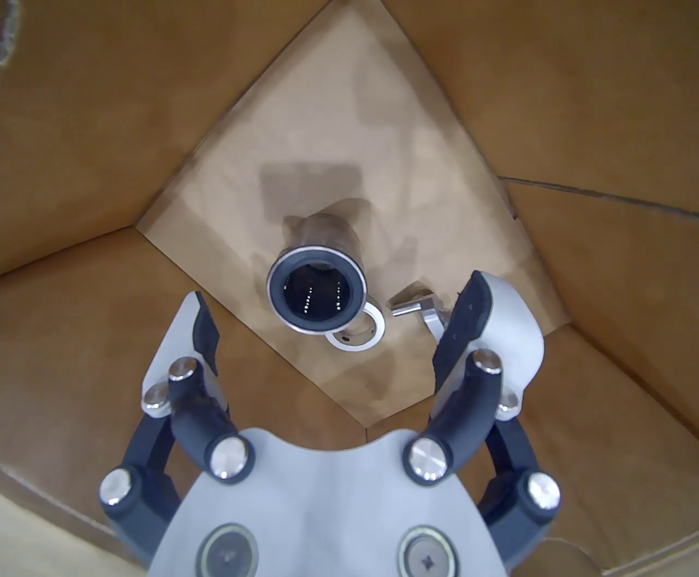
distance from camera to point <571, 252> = 143 mm.
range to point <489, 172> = 167 mm.
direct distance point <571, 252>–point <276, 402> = 225 mm.
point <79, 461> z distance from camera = 99 mm.
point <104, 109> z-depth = 87 mm.
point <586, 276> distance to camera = 144 mm.
